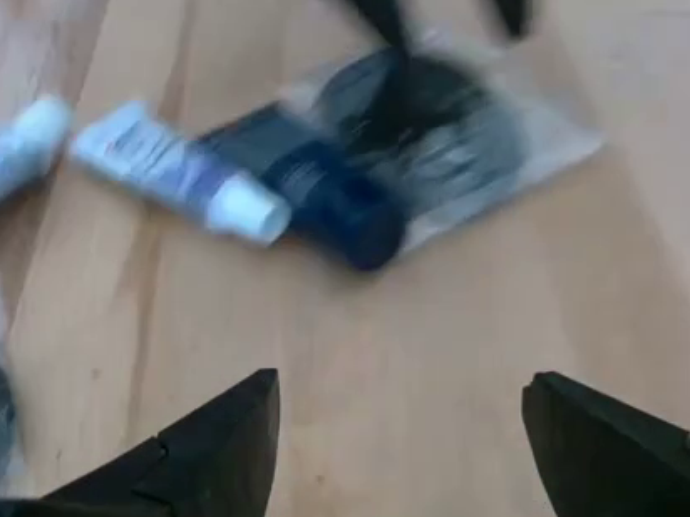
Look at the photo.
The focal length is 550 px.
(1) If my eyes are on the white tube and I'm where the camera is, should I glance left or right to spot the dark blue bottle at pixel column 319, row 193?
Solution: Right.
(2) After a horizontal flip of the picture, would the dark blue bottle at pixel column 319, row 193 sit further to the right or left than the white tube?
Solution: Left.
